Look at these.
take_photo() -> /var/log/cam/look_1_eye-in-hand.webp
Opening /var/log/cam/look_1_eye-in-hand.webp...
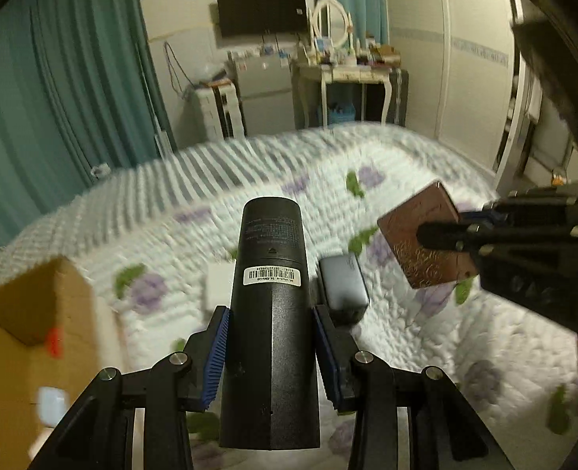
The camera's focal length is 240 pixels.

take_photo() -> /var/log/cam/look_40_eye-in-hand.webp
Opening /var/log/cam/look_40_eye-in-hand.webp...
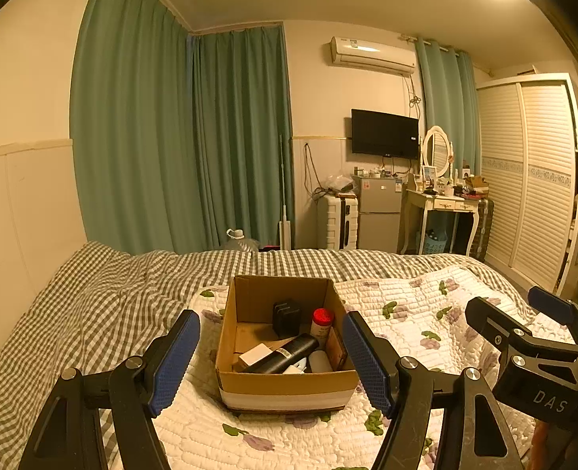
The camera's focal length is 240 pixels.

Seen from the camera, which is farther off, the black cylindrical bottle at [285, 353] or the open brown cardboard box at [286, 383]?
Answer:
black cylindrical bottle
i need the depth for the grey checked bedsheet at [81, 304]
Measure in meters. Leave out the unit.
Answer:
0.4
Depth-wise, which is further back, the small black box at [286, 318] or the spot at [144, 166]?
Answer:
spot at [144, 166]
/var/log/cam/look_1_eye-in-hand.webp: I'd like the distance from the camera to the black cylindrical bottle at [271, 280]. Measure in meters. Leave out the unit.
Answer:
0.1
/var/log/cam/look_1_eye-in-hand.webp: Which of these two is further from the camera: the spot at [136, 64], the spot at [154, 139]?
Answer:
spot at [154, 139]
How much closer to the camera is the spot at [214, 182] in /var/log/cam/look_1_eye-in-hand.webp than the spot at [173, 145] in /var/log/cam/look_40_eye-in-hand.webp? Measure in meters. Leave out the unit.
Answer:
1.3
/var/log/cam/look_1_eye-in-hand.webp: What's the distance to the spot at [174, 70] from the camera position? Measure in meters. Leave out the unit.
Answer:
1.4
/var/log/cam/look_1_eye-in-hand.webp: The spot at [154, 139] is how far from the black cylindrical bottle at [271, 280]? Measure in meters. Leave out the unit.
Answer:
2.1
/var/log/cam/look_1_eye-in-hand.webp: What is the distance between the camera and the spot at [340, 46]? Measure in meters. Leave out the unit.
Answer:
1.6
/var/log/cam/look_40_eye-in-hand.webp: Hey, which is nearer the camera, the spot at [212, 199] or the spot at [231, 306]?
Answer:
spot at [231, 306]
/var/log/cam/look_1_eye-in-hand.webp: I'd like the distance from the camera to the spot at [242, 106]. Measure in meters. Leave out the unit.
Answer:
1.5
